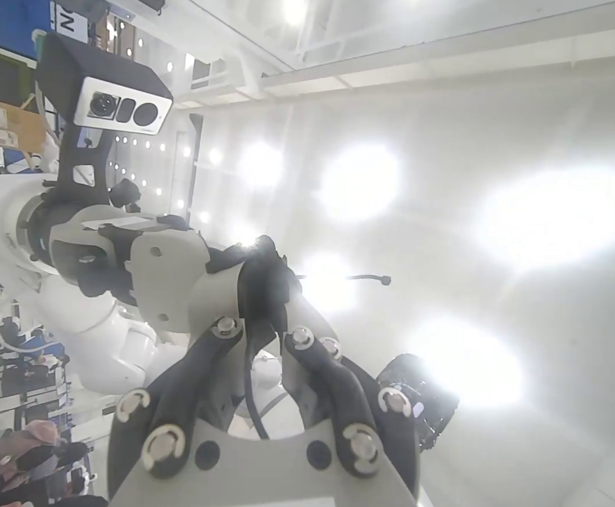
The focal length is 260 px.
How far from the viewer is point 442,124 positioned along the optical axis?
3.743 m

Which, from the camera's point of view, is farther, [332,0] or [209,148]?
[209,148]

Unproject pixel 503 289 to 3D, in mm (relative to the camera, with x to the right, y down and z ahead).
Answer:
(2201, 443, 3343)

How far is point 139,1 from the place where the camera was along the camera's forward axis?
418.5 centimetres

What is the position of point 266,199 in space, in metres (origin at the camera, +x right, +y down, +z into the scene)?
(-0.885, -1.072, 5.272)

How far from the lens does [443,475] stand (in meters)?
3.919

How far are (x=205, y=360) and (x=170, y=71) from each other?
25.365 feet

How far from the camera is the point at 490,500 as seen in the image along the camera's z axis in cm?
366.2

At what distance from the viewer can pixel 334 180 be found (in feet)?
14.964

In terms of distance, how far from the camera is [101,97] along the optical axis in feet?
0.442

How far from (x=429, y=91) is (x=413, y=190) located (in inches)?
50.24

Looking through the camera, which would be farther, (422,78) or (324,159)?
(324,159)

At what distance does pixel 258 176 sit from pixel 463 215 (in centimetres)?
361.9

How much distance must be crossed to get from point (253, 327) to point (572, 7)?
437.6 cm

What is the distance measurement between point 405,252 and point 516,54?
91.09 inches

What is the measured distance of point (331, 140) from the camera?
460.9 cm

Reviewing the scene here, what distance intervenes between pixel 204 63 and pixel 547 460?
854.4cm

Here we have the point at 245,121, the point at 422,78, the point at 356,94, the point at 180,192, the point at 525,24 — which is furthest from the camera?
the point at 180,192

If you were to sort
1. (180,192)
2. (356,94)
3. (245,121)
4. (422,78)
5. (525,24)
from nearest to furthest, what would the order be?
(525,24), (422,78), (356,94), (245,121), (180,192)

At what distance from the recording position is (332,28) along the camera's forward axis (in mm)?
4579

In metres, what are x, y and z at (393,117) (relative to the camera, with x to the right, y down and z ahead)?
(1.174, -1.930, 4.105)

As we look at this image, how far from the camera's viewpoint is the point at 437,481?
3.967 metres

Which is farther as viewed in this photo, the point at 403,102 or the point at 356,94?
the point at 356,94
